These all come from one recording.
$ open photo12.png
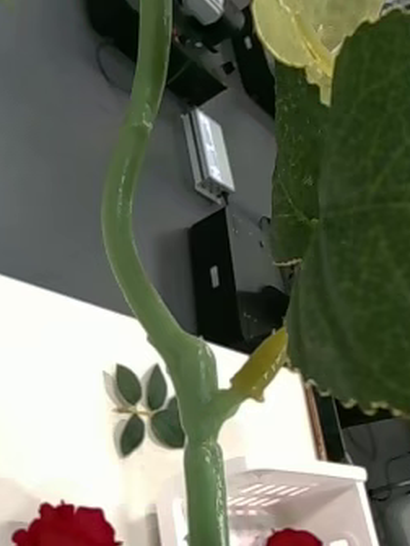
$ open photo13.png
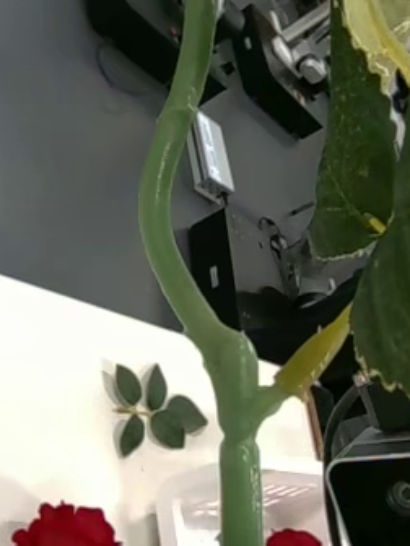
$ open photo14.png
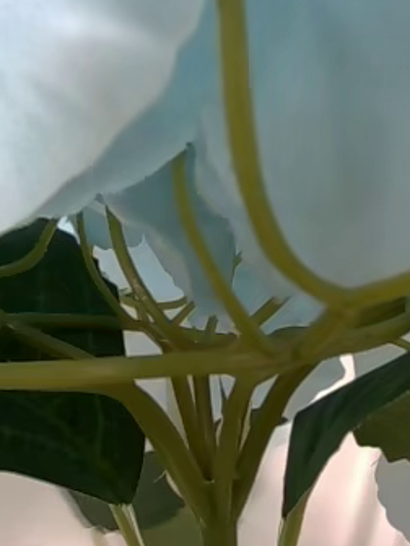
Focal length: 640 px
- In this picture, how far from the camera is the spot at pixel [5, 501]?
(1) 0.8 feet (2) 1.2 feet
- 2
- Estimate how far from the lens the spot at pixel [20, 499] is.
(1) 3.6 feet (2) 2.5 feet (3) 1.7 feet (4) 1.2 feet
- 4
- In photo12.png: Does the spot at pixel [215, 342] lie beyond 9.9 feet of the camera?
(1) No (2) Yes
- 1
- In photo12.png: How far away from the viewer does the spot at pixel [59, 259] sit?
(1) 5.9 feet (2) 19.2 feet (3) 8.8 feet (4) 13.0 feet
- 1
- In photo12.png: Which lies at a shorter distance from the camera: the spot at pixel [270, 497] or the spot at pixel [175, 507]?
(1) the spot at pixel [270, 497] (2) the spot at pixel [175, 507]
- 2
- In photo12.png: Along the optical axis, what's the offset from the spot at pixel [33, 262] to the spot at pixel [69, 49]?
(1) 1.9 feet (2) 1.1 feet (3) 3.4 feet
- 1
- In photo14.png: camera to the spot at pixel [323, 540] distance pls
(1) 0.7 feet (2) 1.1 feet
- 2
